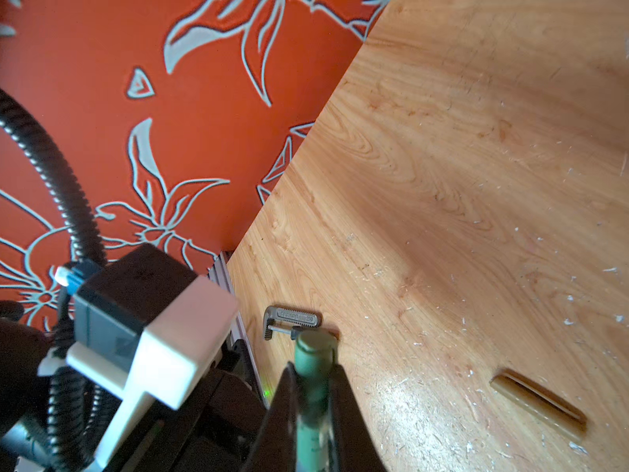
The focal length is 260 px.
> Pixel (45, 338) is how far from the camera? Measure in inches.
5.8in.
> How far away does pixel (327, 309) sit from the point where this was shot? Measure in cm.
38.0cm.
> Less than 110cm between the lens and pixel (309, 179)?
Yes.
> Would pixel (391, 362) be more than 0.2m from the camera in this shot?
Yes.
